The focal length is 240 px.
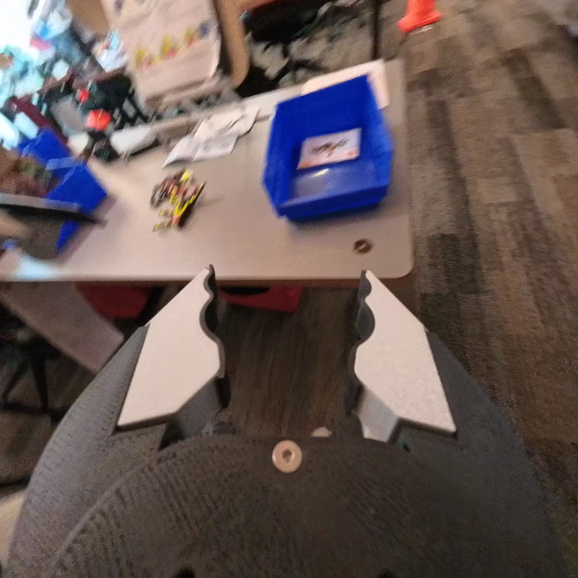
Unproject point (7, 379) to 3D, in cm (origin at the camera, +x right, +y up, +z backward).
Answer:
(-179.4, -57.9, -154.8)

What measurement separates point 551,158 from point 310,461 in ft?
6.14

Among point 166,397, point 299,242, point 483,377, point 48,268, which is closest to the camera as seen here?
point 166,397

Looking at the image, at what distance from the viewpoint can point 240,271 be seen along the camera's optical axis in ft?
1.54

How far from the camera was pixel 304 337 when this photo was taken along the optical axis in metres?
1.12

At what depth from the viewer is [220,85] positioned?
637 millimetres

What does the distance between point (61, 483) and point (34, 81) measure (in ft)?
11.60

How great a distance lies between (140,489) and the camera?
0.04 meters

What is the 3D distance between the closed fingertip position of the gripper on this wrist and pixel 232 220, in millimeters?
448

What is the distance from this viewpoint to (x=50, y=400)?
1363mm

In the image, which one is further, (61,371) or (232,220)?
(61,371)

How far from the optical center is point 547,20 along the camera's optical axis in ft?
5.86

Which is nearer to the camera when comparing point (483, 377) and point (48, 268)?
point (48, 268)

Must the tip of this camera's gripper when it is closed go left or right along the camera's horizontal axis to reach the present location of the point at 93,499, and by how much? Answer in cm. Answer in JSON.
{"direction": "left", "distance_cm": 3.8}

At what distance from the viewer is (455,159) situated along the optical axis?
1382mm

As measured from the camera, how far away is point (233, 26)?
1.866ft

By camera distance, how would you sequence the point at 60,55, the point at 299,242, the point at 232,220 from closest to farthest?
1. the point at 299,242
2. the point at 232,220
3. the point at 60,55

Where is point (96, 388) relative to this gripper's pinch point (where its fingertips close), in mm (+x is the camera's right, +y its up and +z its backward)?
(-53, -42, 86)

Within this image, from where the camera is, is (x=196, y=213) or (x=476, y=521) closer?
(x=476, y=521)

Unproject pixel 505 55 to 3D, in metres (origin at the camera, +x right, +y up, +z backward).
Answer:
(1.539, 1.663, -1.725)

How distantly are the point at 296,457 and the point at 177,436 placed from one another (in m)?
0.03

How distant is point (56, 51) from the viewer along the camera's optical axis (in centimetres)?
182.3

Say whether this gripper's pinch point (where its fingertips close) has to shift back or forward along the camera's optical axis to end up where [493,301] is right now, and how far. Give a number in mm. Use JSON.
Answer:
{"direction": "forward", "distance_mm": 811}

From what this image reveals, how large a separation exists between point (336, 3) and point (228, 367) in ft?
13.84

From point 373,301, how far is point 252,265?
38.7 centimetres

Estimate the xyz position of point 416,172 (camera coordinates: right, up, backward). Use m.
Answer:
(0.749, 0.684, -1.421)

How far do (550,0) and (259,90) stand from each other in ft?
7.23
